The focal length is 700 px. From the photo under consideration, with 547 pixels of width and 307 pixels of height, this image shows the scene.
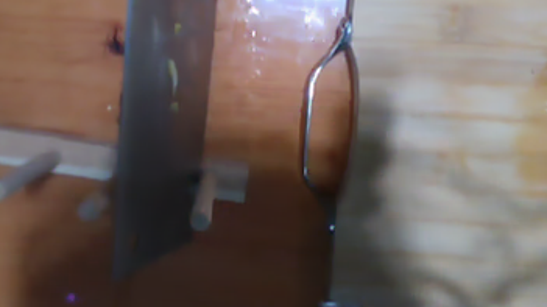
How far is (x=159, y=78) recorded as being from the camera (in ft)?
1.045

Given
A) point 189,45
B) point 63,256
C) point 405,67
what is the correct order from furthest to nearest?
point 63,256 > point 405,67 > point 189,45

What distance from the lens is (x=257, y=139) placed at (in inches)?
15.52

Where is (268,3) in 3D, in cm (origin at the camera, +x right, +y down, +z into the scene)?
(-0.3, -8.1, 38.3)

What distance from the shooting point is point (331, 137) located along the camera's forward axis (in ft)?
1.297

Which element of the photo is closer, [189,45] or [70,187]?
[189,45]

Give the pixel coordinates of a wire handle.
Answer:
[326,123]

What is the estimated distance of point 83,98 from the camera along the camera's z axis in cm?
38.7

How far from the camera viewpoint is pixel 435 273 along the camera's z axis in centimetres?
39.5

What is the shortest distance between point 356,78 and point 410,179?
0.062 meters

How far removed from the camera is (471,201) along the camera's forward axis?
389 millimetres

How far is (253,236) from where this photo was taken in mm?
403

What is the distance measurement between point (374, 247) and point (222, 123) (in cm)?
10.8

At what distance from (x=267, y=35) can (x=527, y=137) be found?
148mm

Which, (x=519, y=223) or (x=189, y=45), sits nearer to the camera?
(x=189, y=45)

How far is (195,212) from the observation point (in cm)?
29.1

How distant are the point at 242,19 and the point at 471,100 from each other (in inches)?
5.07

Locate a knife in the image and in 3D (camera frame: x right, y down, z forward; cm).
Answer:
(162, 72), at (-5.1, -3.7, 32.1)

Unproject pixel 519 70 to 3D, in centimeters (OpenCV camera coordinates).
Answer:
(12.7, -4.3, 37.8)
